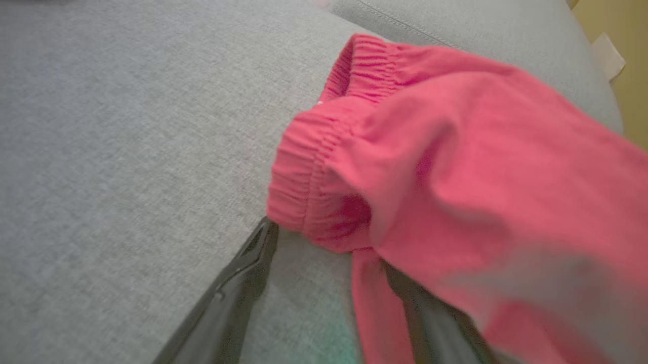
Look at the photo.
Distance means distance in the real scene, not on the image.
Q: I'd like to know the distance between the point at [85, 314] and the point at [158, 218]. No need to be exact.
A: 0.04 m
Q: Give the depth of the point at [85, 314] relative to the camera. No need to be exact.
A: 0.07 m
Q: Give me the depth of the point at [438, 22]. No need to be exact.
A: 0.39 m
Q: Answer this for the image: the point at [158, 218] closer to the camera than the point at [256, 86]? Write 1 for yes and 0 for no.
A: 1
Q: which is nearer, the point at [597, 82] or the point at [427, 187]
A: the point at [427, 187]
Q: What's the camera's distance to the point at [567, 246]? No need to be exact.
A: 0.05 m
